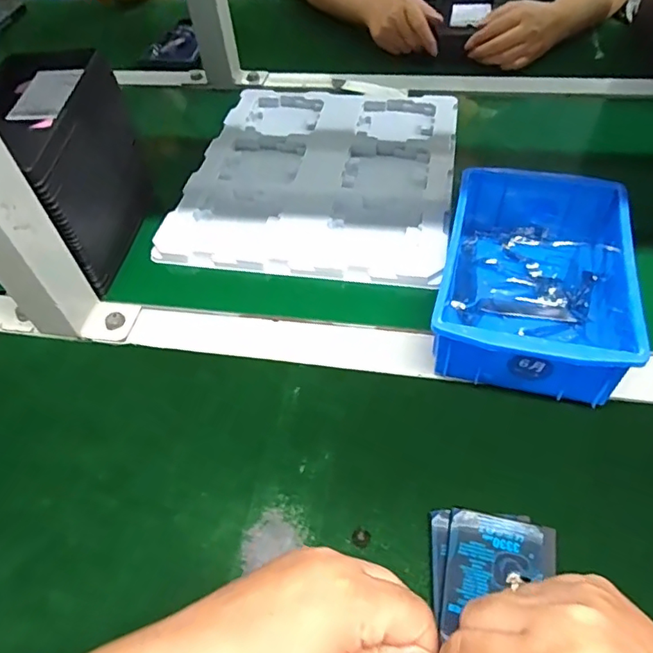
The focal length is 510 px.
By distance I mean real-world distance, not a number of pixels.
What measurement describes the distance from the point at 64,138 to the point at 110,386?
195 millimetres

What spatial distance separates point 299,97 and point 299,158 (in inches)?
5.40

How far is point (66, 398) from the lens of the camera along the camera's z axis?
400mm

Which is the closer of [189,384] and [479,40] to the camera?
[189,384]

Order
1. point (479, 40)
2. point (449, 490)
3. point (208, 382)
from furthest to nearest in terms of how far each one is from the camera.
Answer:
1. point (479, 40)
2. point (208, 382)
3. point (449, 490)

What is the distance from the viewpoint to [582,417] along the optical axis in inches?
14.16

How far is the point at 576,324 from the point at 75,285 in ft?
1.333

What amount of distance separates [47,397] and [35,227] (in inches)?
5.16

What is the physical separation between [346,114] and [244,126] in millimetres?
128

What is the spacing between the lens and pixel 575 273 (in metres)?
0.434

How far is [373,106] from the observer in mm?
651

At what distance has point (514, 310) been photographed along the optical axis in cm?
41.8

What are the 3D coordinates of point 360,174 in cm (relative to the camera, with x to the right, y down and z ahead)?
(3.7, -16.6, 55.9)

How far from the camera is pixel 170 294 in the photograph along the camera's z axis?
0.580m

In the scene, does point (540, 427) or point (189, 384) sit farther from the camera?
point (189, 384)

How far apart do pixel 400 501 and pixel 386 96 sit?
0.530m

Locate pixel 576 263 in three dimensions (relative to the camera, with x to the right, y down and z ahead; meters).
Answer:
(0.216, -0.055, 0.444)

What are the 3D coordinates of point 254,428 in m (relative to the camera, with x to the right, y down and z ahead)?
(-0.052, 0.074, 0.372)

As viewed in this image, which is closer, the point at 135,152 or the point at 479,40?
the point at 135,152

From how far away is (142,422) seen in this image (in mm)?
383

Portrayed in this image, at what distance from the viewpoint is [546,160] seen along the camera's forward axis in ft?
2.007

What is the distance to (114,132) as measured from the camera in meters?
0.477

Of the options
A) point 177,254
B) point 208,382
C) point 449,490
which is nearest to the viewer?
point 449,490
